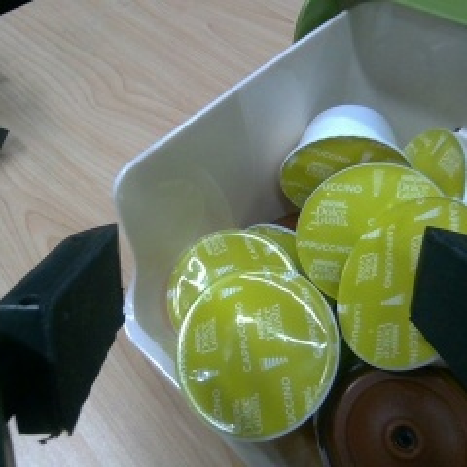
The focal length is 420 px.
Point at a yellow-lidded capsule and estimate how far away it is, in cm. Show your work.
Location: (255, 355)
Edge pixels: (246, 437), (266, 275)
Span in the image = √((266 − 246)² + (437 − 275)²) = 163 px
Actual span ≈ 5.0 cm
Distance = focal length × actual span / span in the image = 420 × 5.0 / 163 = 12.9 cm
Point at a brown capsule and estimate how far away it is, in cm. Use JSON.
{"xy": [407, 429], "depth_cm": 10.8}
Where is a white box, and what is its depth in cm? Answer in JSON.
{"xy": [203, 185], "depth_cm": 16.0}
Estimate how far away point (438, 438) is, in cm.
10.5
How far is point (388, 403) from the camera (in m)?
0.112
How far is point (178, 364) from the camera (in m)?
0.141
